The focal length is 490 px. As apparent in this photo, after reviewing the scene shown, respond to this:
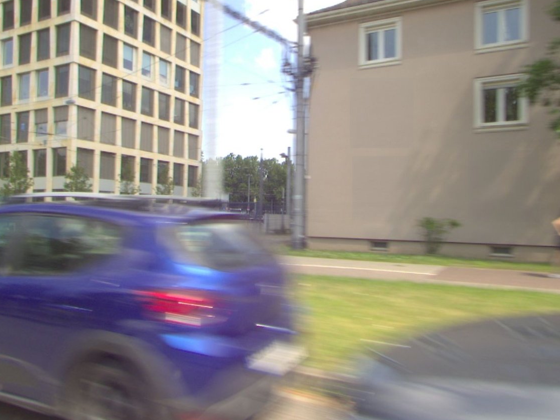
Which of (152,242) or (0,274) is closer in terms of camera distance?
(152,242)

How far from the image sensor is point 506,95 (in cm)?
2143

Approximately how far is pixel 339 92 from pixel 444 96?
4387 mm

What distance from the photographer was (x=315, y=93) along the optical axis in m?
22.2

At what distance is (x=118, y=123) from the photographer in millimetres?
48382

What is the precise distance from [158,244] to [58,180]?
4605 centimetres

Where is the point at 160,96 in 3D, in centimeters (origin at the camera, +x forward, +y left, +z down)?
(5394, 1349, -1225)

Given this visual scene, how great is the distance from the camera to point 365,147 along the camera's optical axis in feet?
69.4

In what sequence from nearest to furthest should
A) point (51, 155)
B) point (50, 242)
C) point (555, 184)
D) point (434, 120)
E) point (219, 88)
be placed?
point (50, 242)
point (219, 88)
point (555, 184)
point (434, 120)
point (51, 155)

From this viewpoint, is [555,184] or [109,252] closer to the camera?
[109,252]

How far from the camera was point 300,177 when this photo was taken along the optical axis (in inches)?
704

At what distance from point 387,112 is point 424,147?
5.79 metres

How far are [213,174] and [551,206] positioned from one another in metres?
16.1

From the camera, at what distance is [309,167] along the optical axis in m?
22.3

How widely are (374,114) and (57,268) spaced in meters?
24.0

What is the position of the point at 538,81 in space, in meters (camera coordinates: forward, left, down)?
(15.04, -7.68, -3.71)

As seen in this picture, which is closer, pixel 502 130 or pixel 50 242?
pixel 50 242

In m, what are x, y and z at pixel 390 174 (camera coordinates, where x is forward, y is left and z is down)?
(21.22, -4.70, -1.46)

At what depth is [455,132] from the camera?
19.6m

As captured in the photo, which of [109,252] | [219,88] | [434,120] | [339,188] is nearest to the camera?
[109,252]

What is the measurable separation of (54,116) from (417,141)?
36682mm

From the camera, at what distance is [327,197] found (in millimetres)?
21870

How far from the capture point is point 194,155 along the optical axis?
60197 mm
